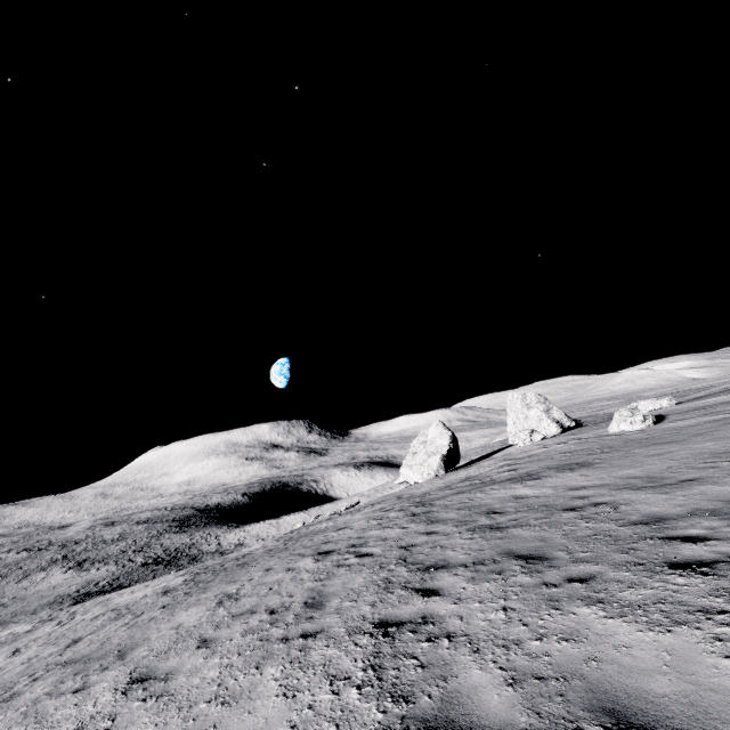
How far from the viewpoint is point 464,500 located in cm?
1347

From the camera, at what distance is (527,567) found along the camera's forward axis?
20.0 ft

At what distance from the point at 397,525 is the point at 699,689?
9.79 metres

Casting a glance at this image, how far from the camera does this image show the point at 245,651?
5.71 metres

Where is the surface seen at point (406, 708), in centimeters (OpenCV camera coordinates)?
(41, 337, 358)

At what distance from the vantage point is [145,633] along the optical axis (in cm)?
849

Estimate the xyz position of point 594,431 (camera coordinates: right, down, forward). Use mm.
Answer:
(15634, 4539, 24828)

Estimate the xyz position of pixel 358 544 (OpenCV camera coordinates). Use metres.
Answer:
(-0.19, 5.45, 11.08)

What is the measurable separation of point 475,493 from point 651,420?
42.7ft

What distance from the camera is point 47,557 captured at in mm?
73312

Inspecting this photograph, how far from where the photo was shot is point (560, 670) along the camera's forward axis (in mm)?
3588

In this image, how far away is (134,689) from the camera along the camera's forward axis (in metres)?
5.52

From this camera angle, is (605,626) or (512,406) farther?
(512,406)

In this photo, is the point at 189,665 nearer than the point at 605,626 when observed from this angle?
No

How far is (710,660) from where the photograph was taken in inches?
128

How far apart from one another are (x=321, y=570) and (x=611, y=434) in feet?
64.4

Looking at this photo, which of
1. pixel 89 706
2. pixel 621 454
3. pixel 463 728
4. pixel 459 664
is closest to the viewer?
pixel 463 728

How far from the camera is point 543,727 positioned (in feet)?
9.84

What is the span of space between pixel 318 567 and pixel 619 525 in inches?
280

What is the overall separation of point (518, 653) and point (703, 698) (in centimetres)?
157

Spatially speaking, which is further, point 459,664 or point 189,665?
point 189,665

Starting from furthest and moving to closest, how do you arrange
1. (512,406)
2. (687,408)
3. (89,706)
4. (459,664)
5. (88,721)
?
(512,406), (687,408), (89,706), (88,721), (459,664)

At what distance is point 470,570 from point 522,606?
177 cm
